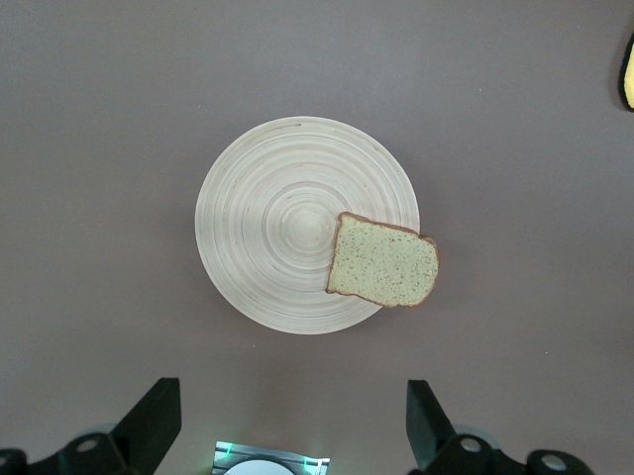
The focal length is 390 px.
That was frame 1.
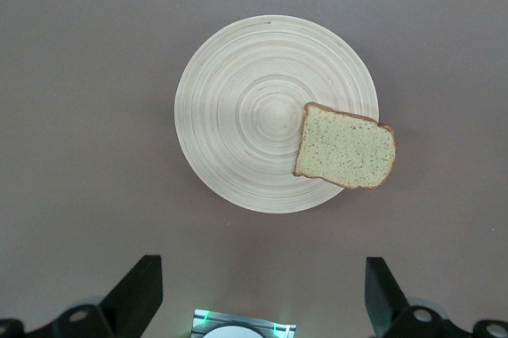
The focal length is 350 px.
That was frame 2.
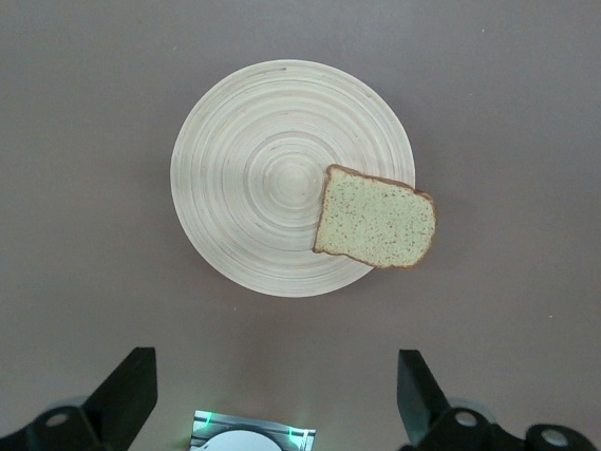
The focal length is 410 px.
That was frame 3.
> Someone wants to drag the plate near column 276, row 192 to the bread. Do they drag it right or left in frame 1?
Right
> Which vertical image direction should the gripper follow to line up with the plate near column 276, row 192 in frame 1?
Up
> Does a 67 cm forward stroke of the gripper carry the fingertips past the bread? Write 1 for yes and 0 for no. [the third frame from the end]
1
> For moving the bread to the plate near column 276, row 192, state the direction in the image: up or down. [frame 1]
Up
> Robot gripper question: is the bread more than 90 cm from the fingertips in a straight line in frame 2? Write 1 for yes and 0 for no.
0
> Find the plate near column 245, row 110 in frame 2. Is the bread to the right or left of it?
Right
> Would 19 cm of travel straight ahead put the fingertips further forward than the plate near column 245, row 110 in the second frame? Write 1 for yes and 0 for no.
0
